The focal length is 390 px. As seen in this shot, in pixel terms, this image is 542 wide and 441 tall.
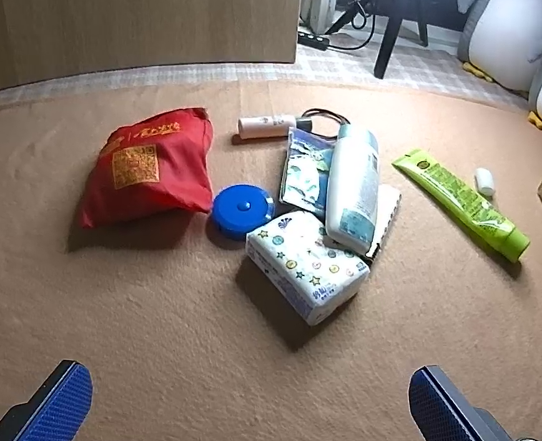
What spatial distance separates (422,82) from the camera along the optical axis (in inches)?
19.29

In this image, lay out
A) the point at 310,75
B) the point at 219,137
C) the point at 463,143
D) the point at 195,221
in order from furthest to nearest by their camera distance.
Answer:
1. the point at 310,75
2. the point at 463,143
3. the point at 219,137
4. the point at 195,221

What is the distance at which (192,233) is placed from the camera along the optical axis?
0.30m

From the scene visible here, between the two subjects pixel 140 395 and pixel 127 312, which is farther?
pixel 127 312

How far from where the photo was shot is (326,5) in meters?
0.51

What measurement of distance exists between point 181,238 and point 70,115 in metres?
0.23

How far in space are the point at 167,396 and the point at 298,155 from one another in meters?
0.22

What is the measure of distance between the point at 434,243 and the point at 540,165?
9.75 inches

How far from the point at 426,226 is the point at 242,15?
0.33 metres

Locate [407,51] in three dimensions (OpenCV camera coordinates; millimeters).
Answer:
(221, -275, 552)

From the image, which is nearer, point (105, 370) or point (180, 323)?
point (105, 370)

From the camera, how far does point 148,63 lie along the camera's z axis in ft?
1.49

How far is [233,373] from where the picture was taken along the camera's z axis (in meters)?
0.23

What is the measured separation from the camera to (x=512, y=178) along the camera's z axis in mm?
381

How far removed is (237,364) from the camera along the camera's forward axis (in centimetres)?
23.7

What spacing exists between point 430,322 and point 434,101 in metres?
0.31

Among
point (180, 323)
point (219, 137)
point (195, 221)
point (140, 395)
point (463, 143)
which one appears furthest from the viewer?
point (463, 143)

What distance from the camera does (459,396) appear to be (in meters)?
0.09

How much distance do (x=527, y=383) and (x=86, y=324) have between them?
13.48 inches

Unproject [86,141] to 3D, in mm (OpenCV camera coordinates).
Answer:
(-188, -84, 357)

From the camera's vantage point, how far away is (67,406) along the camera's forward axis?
0.09 metres

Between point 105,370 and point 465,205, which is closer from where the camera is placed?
point 105,370

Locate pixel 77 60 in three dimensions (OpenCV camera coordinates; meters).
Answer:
(-0.250, -0.216, 0.430)
